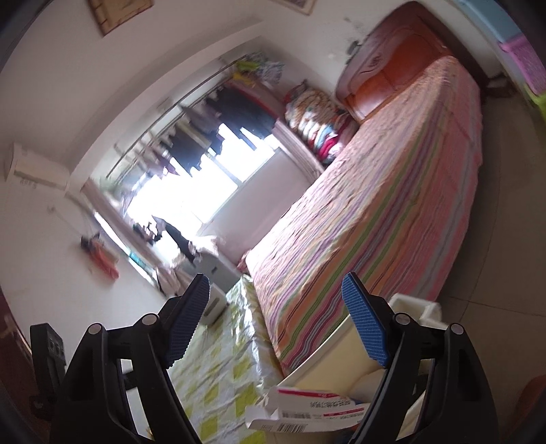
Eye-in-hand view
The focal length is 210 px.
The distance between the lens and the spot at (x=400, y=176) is 1.6 feet.
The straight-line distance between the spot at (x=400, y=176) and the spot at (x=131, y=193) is 8.5 feet.
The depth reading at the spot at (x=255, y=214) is 9.8 feet.
